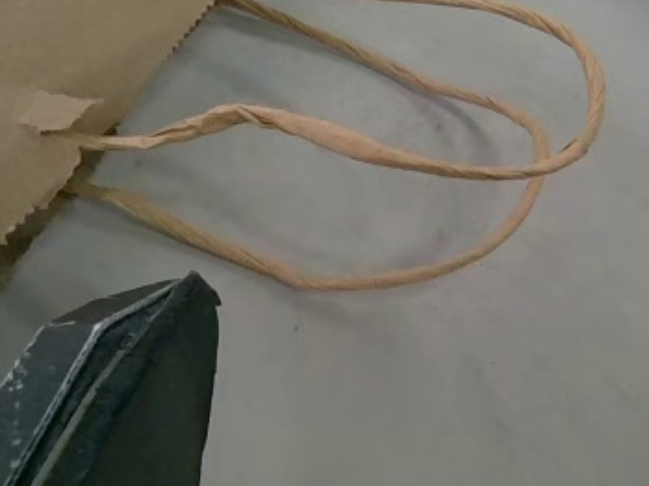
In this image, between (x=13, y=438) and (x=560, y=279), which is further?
(x=560, y=279)

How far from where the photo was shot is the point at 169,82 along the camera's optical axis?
0.17 metres

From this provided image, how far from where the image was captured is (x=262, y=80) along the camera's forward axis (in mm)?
182

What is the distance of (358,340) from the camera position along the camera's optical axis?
14.7cm

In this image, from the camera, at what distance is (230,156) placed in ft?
0.54

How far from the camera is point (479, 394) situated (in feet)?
0.48

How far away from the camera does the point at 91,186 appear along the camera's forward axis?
5.89 inches

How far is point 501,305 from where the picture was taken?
6.25 inches

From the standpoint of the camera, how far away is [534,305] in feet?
0.53

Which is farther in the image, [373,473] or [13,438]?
[373,473]

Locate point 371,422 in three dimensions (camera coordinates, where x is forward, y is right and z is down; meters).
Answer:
(0.137, 0.009, 0.034)

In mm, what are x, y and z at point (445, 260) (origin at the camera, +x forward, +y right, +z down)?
(163, 27, 4)

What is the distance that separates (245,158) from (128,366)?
100 millimetres

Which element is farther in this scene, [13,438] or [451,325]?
[451,325]

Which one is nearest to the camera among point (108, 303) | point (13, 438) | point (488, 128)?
point (13, 438)

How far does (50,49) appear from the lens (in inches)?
5.86

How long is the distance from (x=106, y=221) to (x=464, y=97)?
0.323ft

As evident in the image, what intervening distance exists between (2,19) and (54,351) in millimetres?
98

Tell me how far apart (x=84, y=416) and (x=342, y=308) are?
0.09 m

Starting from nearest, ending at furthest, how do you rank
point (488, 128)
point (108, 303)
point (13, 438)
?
point (13, 438) < point (108, 303) < point (488, 128)

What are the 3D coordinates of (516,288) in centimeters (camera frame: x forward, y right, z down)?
(16.2, 4.3, 1.0)
